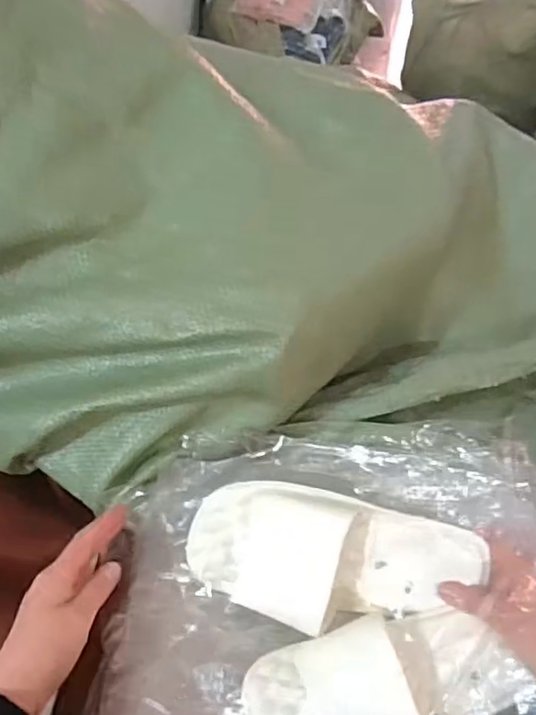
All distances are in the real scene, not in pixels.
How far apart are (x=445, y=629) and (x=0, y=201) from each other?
0.492 m

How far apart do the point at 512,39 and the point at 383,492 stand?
1.552m

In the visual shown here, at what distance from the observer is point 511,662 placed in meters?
0.386

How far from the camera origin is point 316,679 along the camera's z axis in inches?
17.00

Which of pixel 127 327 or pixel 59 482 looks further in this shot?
pixel 59 482

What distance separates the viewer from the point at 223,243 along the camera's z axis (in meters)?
0.551

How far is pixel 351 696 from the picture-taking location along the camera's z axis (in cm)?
42.3

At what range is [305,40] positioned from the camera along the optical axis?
2304 millimetres

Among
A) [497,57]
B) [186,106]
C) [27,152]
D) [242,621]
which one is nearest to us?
[242,621]

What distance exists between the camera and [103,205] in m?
0.514

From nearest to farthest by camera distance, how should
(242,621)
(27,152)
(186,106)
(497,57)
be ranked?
1. (242,621)
2. (27,152)
3. (186,106)
4. (497,57)

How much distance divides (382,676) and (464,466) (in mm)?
200

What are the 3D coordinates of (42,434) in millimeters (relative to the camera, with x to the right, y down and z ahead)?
(-191, 65, 507)

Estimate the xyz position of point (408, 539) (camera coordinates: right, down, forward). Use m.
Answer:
(0.115, 0.149, 0.488)

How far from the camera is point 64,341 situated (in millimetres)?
482

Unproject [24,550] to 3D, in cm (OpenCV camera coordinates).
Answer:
(-21.5, 17.0, 52.2)

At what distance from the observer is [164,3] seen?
2070mm

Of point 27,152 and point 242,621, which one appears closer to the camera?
point 242,621

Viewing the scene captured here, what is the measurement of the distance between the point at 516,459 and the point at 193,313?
31.8 centimetres

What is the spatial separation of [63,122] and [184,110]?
10.7 centimetres

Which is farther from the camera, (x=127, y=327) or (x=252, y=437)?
(x=252, y=437)

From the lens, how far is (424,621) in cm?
47.9

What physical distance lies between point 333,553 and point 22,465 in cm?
29.4
